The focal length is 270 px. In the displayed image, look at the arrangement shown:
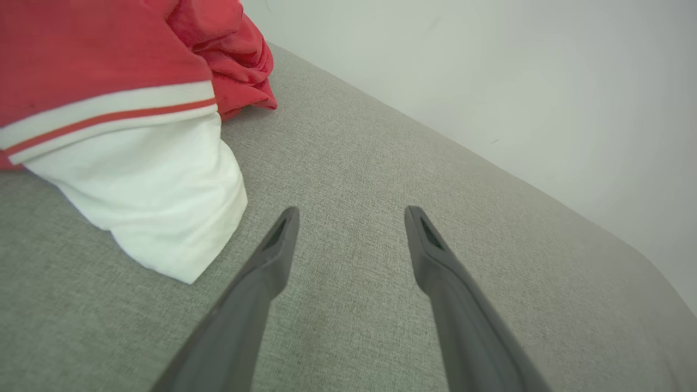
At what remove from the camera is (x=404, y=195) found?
24.5 cm

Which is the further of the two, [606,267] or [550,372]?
[606,267]

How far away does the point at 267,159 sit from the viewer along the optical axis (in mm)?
205

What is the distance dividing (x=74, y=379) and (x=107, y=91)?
0.124 m

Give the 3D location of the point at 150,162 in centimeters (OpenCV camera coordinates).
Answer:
(-10.1, -1.4, 13.5)

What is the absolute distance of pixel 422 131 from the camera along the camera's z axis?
391mm

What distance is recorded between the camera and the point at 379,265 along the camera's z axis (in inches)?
7.31

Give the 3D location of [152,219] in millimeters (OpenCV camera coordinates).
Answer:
(-98, 15, 134)

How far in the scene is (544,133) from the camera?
1.910 feet

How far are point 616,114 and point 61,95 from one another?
82.8 centimetres

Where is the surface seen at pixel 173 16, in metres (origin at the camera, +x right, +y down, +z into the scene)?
(-0.086, -0.086, 0.128)

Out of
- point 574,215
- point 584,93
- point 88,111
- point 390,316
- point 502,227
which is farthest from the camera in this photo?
point 584,93

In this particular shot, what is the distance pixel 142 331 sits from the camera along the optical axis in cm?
11.7

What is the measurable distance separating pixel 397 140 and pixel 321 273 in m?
0.201

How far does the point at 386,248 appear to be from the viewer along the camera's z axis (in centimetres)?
19.7

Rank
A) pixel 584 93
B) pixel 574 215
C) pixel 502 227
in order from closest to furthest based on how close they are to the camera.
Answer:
pixel 502 227 → pixel 574 215 → pixel 584 93

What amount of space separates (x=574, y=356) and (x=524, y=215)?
0.165 m

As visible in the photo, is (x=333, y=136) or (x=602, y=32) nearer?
(x=333, y=136)

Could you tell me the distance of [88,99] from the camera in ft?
0.385

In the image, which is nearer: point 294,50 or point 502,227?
point 502,227

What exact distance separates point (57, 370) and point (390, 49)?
0.597 meters

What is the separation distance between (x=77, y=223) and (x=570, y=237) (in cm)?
50.3

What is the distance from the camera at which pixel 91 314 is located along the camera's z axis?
0.113 meters
